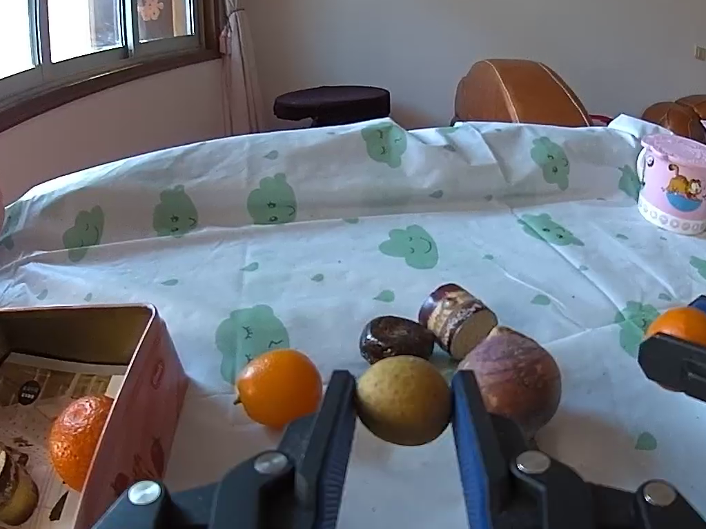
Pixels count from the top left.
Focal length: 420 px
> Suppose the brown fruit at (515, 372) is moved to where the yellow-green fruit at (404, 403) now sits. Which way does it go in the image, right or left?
left
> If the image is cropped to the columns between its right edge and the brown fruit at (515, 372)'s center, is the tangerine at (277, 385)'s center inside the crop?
no
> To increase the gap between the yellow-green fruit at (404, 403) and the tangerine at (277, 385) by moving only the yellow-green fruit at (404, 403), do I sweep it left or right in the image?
right
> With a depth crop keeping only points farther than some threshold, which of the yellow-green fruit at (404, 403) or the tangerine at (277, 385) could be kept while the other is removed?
the tangerine
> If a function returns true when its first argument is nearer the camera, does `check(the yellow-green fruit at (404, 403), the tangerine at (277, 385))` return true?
yes
